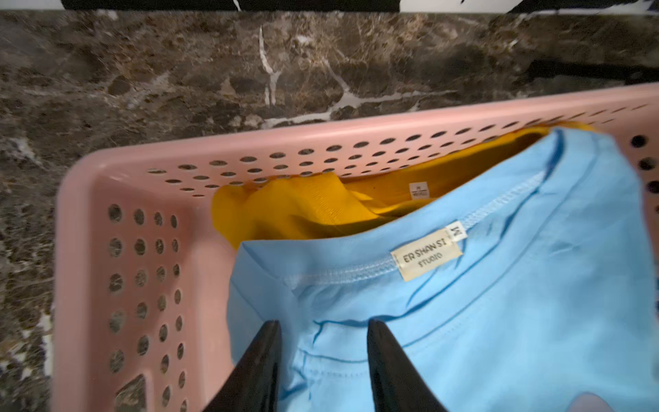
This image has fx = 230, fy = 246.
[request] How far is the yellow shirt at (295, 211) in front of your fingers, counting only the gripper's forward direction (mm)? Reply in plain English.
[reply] The axial distance from the jaws to the yellow shirt at (295, 211) is 56 mm.
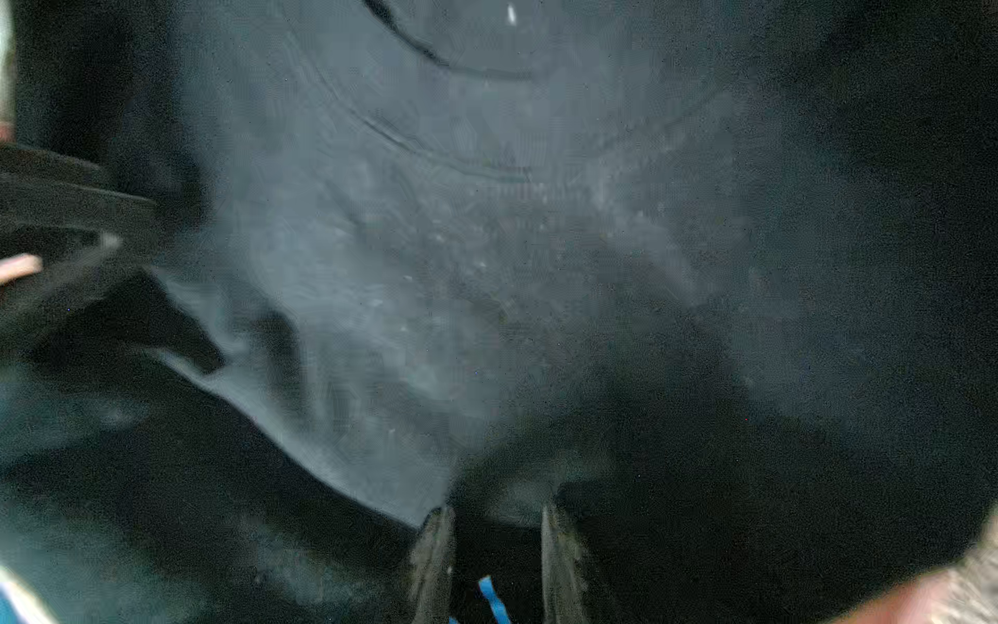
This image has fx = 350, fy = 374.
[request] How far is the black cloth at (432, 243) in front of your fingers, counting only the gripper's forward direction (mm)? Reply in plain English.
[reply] The axial distance from the jaws to the black cloth at (432, 243) is 35 mm.
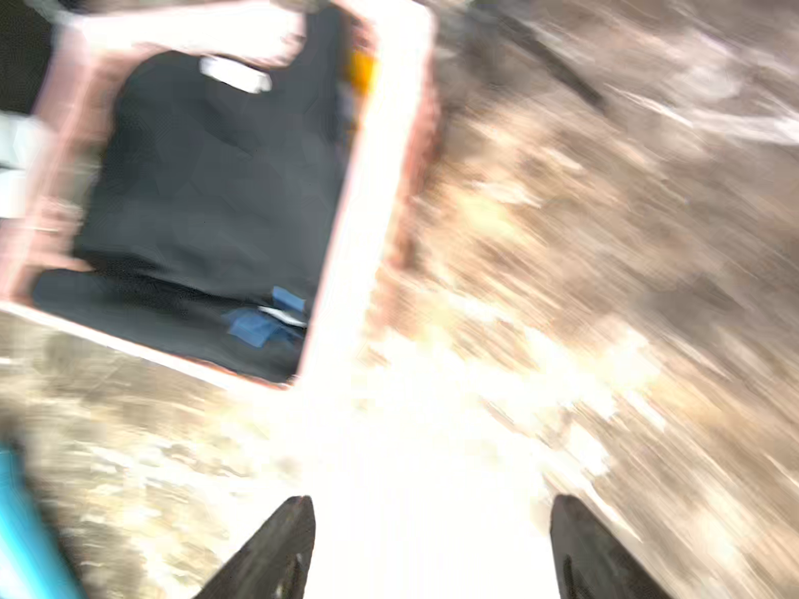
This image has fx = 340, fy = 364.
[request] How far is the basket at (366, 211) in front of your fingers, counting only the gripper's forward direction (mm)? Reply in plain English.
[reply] The axial distance from the jaws to the basket at (366, 211) is 135 mm.
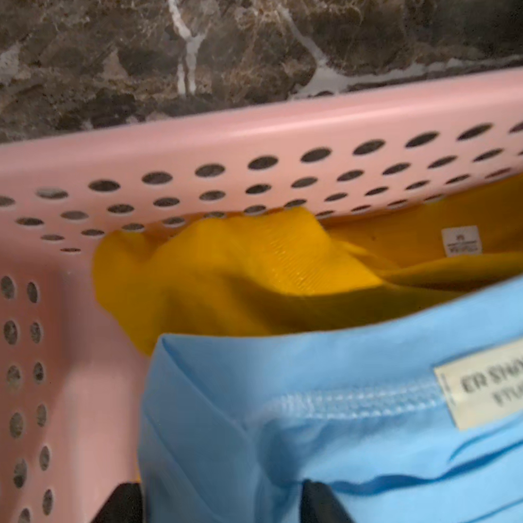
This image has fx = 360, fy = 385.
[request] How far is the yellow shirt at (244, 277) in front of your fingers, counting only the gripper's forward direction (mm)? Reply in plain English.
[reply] The axial distance from the jaws to the yellow shirt at (244, 277) is 47 mm.
